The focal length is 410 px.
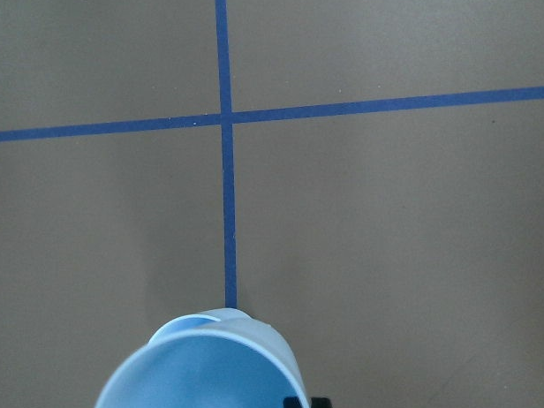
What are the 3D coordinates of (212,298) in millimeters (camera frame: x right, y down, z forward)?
(-50, 79, 345)

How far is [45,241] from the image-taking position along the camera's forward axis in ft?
1.213

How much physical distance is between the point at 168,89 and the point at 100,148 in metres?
0.082

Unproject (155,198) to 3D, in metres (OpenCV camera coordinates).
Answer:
(-0.102, -0.005, 0.358)

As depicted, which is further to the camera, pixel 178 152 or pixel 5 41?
pixel 5 41

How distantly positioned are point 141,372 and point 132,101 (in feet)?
0.828

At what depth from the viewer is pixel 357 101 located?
0.339 metres

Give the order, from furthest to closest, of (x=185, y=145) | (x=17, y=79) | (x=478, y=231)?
(x=17, y=79) > (x=185, y=145) > (x=478, y=231)

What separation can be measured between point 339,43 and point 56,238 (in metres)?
0.304

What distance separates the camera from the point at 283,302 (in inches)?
13.26

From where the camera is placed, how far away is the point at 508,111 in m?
0.322

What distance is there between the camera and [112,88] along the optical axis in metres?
0.370

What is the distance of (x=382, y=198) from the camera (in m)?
0.331

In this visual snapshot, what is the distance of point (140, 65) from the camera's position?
0.368 meters

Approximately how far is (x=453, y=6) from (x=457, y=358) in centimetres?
28.2

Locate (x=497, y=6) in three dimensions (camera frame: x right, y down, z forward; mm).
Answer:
(183, -160, 328)

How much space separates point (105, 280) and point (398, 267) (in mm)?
250

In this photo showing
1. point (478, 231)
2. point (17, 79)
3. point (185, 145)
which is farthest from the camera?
point (17, 79)

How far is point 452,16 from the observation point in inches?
13.08

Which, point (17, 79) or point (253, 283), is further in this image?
point (17, 79)

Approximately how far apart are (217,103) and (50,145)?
0.530 ft

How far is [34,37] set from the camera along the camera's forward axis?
0.385 meters

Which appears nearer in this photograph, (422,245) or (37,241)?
(422,245)
